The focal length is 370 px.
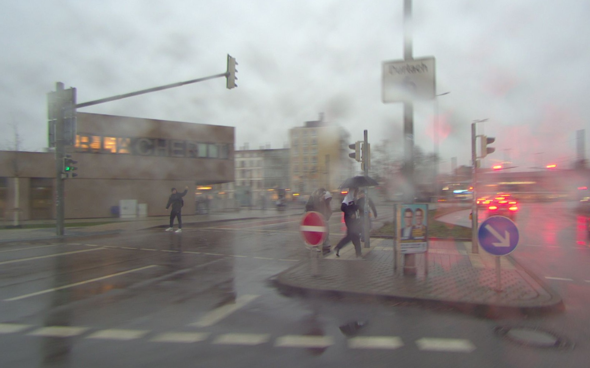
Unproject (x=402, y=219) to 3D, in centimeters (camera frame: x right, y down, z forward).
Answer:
(198, 63, 679)

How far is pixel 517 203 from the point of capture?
5442 millimetres

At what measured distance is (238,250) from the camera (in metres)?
6.47

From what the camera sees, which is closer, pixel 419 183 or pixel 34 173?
pixel 419 183

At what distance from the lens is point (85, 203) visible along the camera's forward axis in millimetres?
27654

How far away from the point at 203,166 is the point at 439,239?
92.6 feet

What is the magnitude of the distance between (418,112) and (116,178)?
27021 mm

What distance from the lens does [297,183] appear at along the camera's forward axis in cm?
670

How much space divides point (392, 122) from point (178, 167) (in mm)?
26630

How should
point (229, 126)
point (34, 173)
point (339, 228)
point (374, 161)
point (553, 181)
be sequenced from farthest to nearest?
point (229, 126)
point (34, 173)
point (374, 161)
point (339, 228)
point (553, 181)

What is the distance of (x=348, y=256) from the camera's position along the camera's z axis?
252 inches

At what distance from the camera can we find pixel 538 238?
5332mm

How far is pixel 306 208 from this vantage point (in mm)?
6646

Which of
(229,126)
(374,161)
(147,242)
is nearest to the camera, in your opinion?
(374,161)

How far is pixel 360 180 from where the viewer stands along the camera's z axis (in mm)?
6601

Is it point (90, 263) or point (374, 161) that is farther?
point (90, 263)

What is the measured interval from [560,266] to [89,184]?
29.5 meters

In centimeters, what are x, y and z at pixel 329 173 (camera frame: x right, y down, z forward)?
(62, -18, 663)

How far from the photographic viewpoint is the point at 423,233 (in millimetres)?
6027

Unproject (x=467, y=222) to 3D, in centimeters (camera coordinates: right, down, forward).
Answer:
(268, 58, 575)

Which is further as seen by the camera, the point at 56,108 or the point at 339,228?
the point at 56,108

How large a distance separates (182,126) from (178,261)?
59.4 feet

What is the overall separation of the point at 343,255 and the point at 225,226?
2117 millimetres
